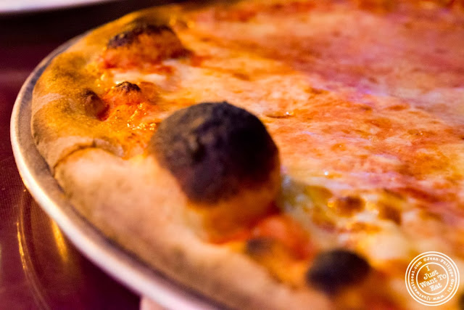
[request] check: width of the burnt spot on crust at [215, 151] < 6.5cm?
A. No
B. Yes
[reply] B. Yes
